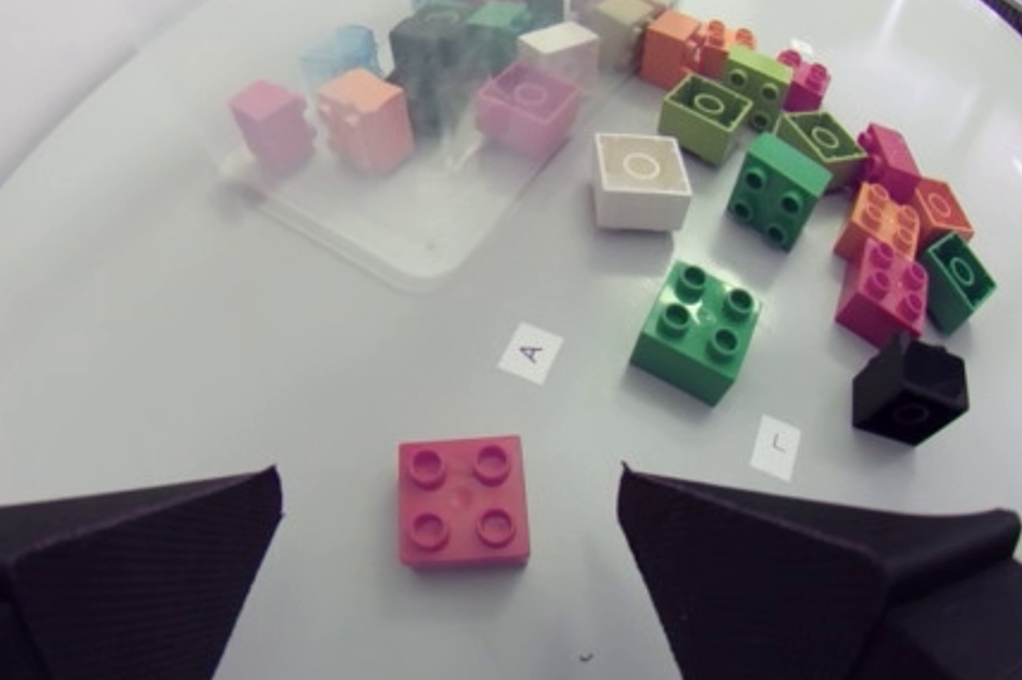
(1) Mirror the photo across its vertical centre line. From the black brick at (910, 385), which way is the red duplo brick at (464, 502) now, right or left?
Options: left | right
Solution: right
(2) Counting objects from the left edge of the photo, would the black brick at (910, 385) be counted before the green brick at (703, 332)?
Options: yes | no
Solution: no
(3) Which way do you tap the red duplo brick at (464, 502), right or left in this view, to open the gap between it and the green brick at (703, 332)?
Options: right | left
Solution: left
